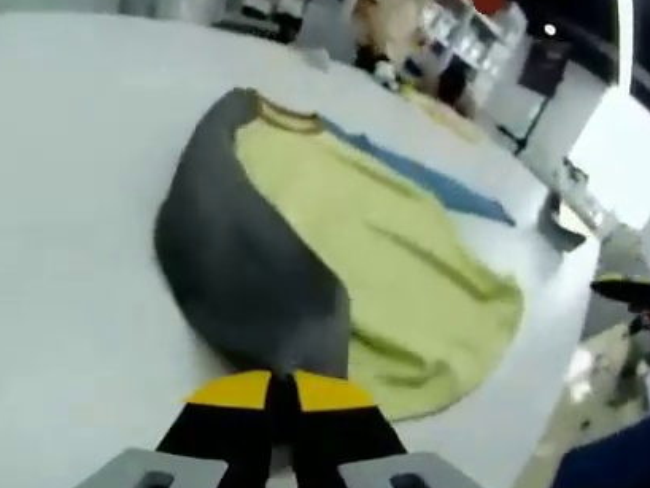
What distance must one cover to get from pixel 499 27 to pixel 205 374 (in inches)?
204.84

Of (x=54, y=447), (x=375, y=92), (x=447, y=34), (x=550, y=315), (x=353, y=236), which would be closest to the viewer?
(x=54, y=447)

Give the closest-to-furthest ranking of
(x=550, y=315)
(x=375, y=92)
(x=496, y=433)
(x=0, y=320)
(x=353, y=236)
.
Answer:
1. (x=0, y=320)
2. (x=496, y=433)
3. (x=353, y=236)
4. (x=550, y=315)
5. (x=375, y=92)

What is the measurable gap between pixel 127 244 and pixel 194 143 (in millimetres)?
101

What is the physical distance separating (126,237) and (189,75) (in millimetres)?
387

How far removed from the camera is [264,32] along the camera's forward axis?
191.3 cm

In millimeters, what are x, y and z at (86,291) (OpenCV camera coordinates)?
(-138, 30, 162)

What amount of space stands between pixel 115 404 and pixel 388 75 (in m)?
1.34

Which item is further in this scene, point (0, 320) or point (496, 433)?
point (496, 433)

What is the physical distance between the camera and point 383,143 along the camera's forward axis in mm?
601

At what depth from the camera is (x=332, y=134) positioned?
1.635ft

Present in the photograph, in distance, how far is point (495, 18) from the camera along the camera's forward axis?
3429mm

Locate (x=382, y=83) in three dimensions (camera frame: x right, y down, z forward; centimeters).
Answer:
(24.0, -62.3, 121.5)

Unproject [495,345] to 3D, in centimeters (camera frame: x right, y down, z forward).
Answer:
(17.5, 10.3, 30.3)

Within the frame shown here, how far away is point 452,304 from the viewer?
316 millimetres

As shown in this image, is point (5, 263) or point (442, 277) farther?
point (442, 277)

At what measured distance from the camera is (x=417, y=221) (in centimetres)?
39.9

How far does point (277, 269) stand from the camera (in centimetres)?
17.1

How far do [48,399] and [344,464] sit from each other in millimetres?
148

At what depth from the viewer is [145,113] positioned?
32.7 cm

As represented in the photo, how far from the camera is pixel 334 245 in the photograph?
0.30 meters

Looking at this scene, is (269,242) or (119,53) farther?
(119,53)

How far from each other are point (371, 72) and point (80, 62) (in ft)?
4.34
